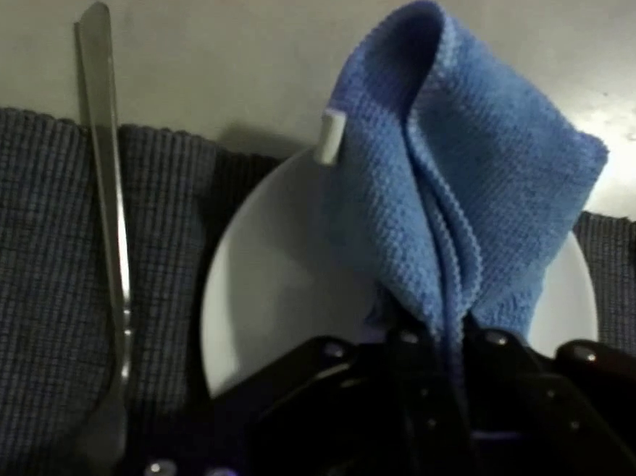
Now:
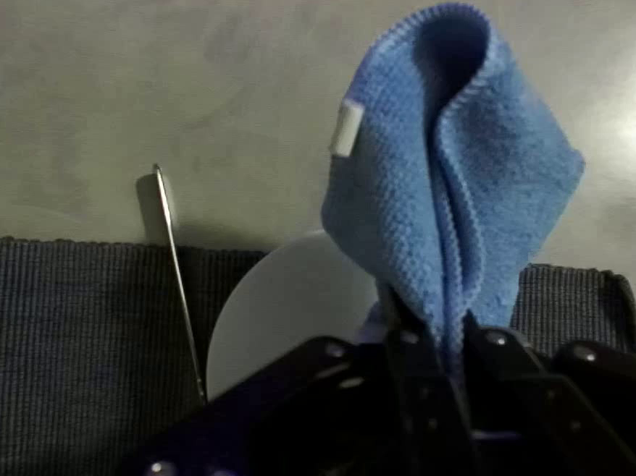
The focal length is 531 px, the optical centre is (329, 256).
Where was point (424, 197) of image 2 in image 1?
moved
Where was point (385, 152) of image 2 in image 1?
moved
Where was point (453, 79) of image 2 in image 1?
moved
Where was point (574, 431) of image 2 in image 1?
on the gripper
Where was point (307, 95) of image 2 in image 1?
out of view
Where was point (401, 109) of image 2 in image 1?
moved
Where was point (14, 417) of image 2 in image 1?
out of view
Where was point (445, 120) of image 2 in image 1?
moved
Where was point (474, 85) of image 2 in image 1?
moved
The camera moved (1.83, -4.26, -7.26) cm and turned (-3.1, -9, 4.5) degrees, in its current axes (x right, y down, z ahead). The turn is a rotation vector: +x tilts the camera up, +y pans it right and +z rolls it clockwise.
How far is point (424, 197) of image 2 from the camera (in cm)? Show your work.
In image 1: it moved, so can't triangulate
Estimated depth ≈ 13.8 cm
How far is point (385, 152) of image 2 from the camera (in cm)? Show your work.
In image 1: it moved, so can't triangulate
Estimated depth ≈ 13.7 cm
